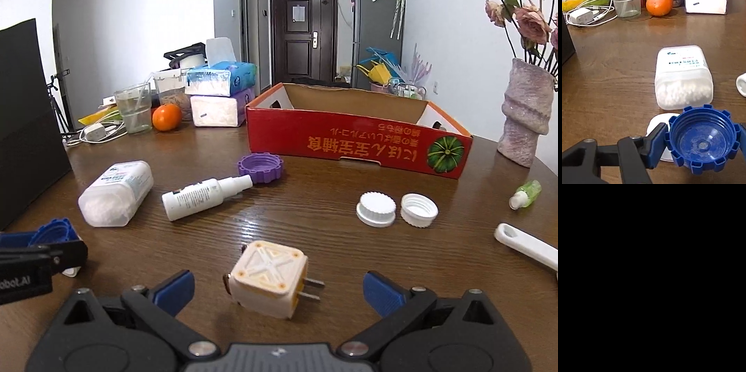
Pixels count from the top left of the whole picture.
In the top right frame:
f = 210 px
Question: Which of the table located at (x=614, y=57) or the blue cap located at (x=704, y=139) is the shorter distance from the camera?
Answer: the blue cap

Question: Camera distance of the point at (x=732, y=93)?
Answer: 0.25 metres

Question: So how far is the blue cap located at (x=704, y=139) from the point at (x=732, y=93)?
Answer: 0.13 metres

Question: Depth of the point at (x=724, y=103) from the viewer?
Answer: 0.24 metres

